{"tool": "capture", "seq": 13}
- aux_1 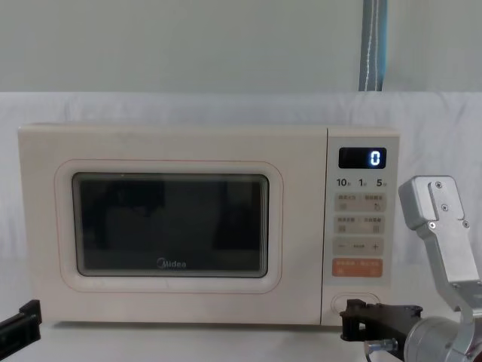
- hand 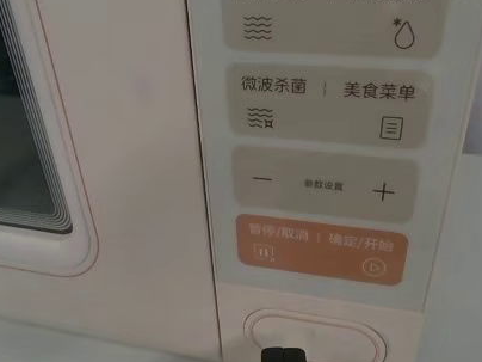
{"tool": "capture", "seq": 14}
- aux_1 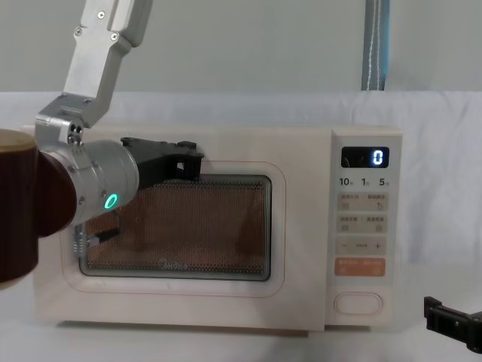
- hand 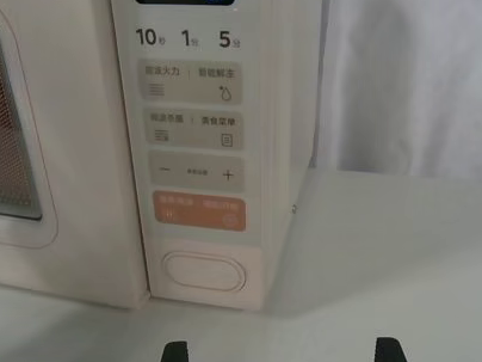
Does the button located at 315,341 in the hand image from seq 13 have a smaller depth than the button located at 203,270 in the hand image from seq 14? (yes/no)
yes

